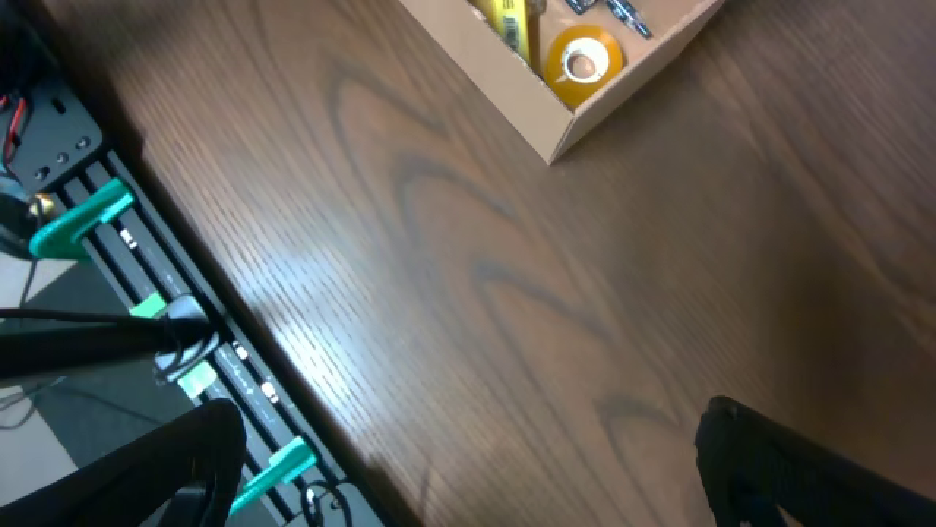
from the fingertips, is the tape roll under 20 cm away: no
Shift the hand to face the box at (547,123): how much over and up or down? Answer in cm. 5.2 cm to the right, 2.6 cm up
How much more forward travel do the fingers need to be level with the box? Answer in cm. 23.9 cm
